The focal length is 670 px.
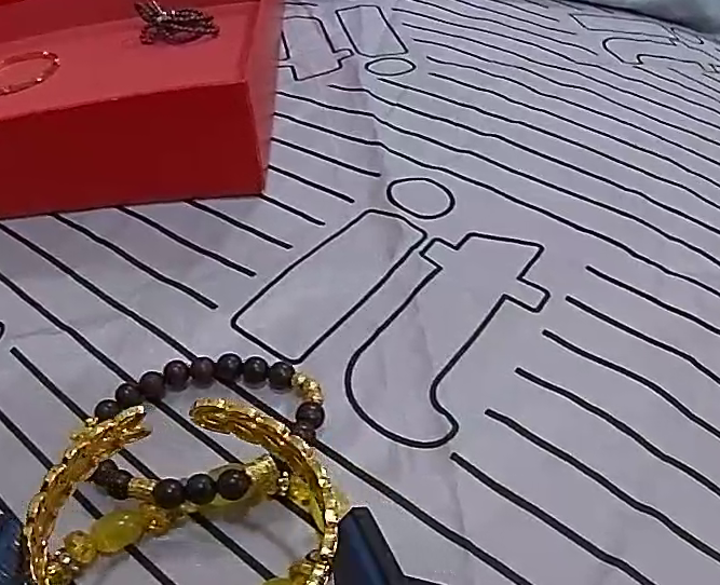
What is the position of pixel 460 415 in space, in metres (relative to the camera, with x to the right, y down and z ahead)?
(0.029, 0.034, 0.187)

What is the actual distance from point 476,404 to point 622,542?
58 millimetres

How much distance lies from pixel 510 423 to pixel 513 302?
0.156ft

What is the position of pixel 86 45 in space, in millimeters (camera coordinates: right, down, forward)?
(-170, -168, 396)

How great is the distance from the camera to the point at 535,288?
8.74 inches

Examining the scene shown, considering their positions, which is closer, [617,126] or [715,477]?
[715,477]

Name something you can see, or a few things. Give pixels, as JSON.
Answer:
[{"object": "dark bead bracelet", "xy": [232, 372]}, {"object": "gold chain bracelet", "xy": [70, 502]}]

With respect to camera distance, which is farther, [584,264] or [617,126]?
[617,126]

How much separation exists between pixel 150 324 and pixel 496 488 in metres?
0.120

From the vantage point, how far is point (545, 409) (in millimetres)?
188

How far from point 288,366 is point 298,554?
56mm

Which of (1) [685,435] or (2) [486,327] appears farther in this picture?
(2) [486,327]

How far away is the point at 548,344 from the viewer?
205 mm

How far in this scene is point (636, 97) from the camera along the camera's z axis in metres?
0.323

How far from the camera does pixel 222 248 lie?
0.237 meters

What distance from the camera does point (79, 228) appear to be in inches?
9.84

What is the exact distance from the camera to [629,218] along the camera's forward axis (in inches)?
9.81

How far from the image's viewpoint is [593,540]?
15.9 centimetres
